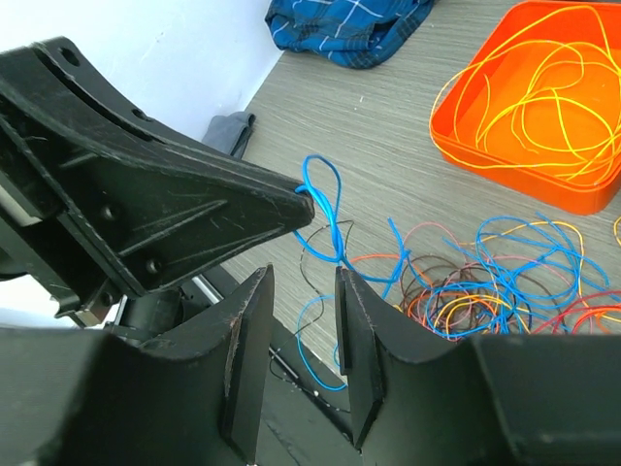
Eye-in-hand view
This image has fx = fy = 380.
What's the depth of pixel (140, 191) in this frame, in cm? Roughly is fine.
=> 15cm
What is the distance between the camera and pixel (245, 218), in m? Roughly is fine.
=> 0.16m
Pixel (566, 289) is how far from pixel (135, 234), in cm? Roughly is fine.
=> 36cm
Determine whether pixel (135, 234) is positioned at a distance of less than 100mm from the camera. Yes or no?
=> no
